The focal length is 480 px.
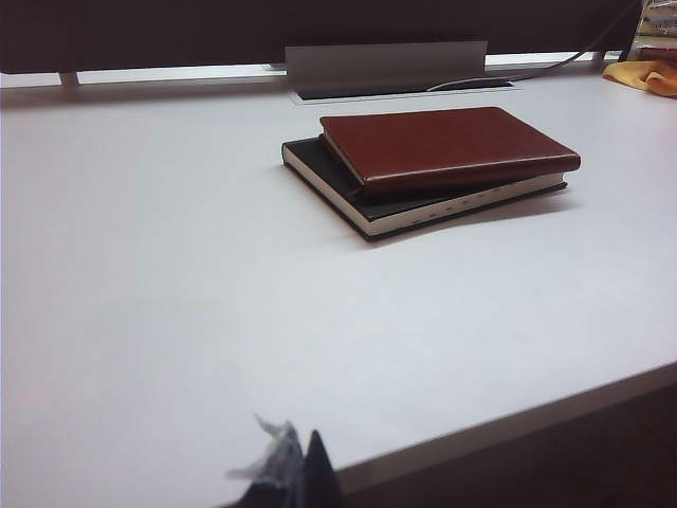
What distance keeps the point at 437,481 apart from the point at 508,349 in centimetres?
9.3

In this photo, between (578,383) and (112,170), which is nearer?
(578,383)

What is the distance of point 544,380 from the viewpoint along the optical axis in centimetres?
28.5

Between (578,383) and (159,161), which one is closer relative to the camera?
(578,383)

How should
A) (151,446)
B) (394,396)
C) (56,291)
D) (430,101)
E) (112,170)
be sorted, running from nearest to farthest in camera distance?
(151,446) → (394,396) → (56,291) → (112,170) → (430,101)

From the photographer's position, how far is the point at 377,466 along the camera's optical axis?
24.0cm

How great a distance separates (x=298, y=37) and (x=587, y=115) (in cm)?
45.8

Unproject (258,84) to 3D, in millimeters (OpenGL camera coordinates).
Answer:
(-142, 273, -768)

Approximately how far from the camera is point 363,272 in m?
0.366

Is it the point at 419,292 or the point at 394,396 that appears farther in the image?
the point at 419,292

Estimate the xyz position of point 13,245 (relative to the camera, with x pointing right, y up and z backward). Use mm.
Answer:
(-261, 8, -376)

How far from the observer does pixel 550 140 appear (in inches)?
19.24

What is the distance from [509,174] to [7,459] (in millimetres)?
416

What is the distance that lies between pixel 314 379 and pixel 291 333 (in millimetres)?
41

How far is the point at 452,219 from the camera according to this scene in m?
0.437

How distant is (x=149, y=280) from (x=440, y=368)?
21.2 centimetres

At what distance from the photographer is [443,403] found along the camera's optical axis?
0.879 ft

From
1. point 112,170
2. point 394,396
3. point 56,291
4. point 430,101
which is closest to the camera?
point 394,396

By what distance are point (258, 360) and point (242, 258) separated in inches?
4.27

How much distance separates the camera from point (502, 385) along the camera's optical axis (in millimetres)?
280

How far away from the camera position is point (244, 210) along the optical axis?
43.6 cm

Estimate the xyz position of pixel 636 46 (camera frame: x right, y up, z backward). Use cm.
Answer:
(53.4, 38.7, -88.9)

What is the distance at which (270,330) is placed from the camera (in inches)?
12.18
